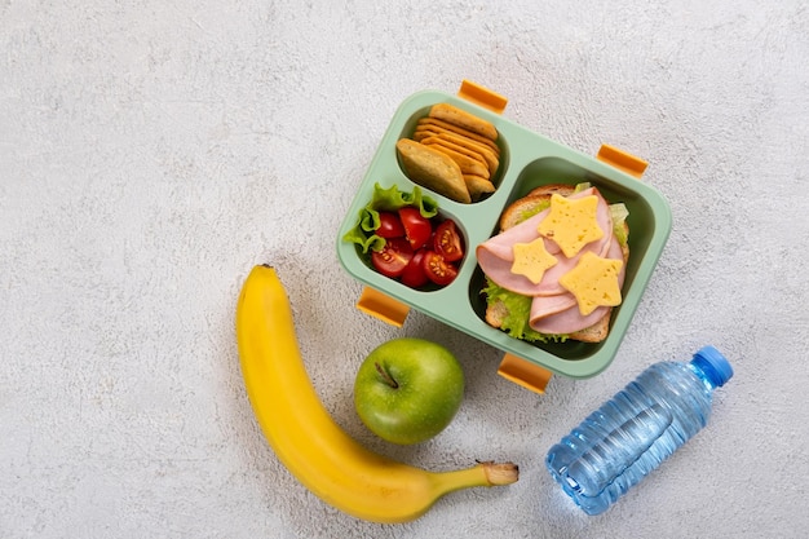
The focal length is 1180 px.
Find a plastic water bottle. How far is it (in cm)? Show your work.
Pixel: (637, 429)
Edges: (565, 490), (724, 357)
Span in the image = √((724 - 565)² + (490 - 357)²) = 207 px
Real span ≈ 15.0 cm
Distance = focal length · real span / span in the image = 1180 · 15.0 / 207 = 85.5 cm
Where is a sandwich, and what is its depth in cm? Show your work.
Pixel: (556, 265)
Edges: (521, 338), (593, 188)
Span in the image = √((593 - 521)² + (338 - 188)²) = 166 px
Real span ≈ 11.0 cm
Distance = focal length · real span / span in the image = 1180 · 11.0 / 166 = 78.2 cm
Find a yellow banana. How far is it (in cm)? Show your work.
Pixel: (317, 428)
Edges: (237, 306), (420, 513)
Span in the image = √((420 - 237)² + (513 - 306)²) = 276 px
Real span ≈ 19.6 cm
Distance = focal length · real span / span in the image = 1180 · 19.6 / 276 = 83.8 cm
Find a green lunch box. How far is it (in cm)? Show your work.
Pixel: (482, 222)
Edges: (358, 189), (648, 277)
Span in the image = √((648 - 358)² + (277 - 189)²) = 303 px
Real span ≈ 20.5 cm
Distance = focal length · real span / span in the image = 1180 · 20.5 / 303 = 79.8 cm
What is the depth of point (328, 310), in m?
0.883
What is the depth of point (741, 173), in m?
0.883
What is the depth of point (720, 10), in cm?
88.9
